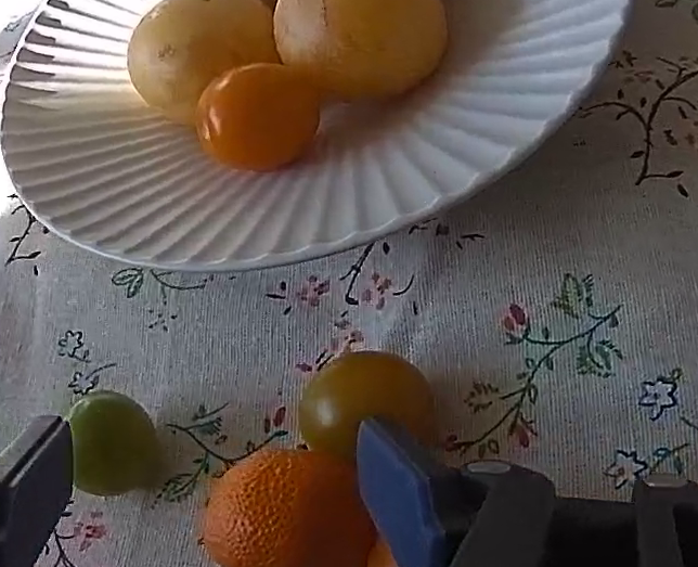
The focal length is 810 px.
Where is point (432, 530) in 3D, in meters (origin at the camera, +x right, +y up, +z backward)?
(0.011, -0.029, -0.092)

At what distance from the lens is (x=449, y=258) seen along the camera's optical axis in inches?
8.12

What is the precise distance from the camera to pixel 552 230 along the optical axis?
7.89 inches

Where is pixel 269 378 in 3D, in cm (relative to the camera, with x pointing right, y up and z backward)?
(-2.1, -2.5, -21.2)

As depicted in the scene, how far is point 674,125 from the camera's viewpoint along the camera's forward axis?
20.7cm

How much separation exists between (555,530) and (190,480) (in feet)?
0.432

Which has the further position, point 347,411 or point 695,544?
point 347,411

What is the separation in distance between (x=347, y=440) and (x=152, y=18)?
0.468ft

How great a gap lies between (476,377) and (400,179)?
0.051 m

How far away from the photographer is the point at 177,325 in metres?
0.226

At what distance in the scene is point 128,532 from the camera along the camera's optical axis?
0.196 m

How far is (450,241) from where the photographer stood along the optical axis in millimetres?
209

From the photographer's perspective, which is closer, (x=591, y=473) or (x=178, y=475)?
(x=591, y=473)

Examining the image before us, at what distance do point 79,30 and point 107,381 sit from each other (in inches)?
5.19

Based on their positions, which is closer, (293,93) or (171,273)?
(293,93)

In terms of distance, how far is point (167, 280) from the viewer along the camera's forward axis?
0.234 metres

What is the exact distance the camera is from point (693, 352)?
0.174m

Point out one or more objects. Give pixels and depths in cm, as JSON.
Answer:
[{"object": "loose orange", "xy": [289, 535], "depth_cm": 15.4}]
